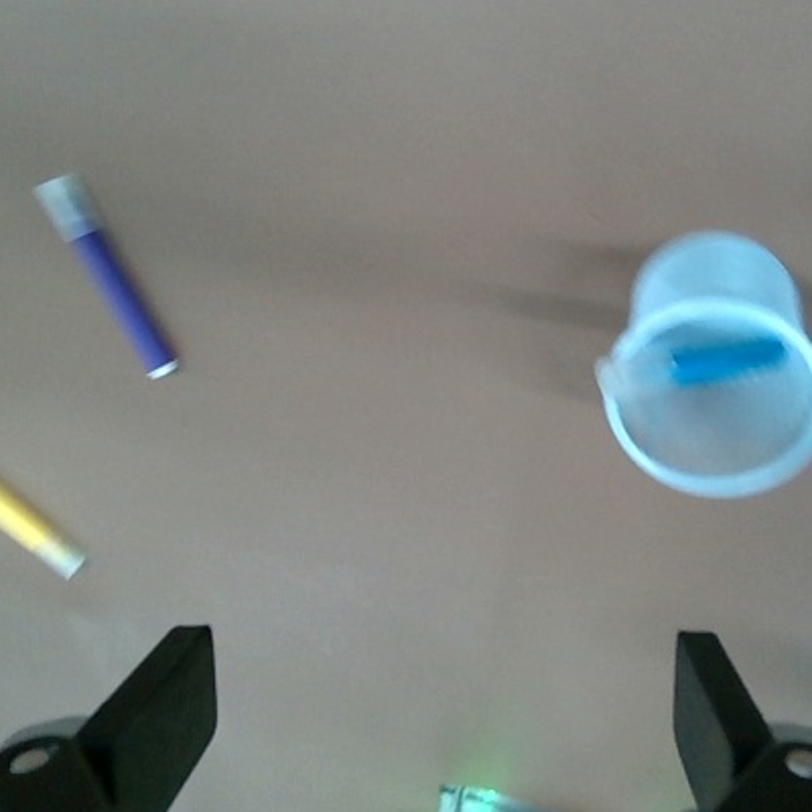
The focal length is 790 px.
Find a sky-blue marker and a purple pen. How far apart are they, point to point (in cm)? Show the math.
Sky-blue marker: pixel (725, 362), depth ≈ 39.8 cm
Purple pen: pixel (106, 275), depth ≈ 47.6 cm
Difference across the image ≈ 35.8 cm
Depth difference = 47.6 - 39.8 = 7.8 cm
Total distance = √(difference across the image² + depth difference²) = √(35.8² + 7.8²) = 36.6 cm
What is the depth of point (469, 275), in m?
0.43
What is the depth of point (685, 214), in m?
0.39
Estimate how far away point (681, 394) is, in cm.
40.3
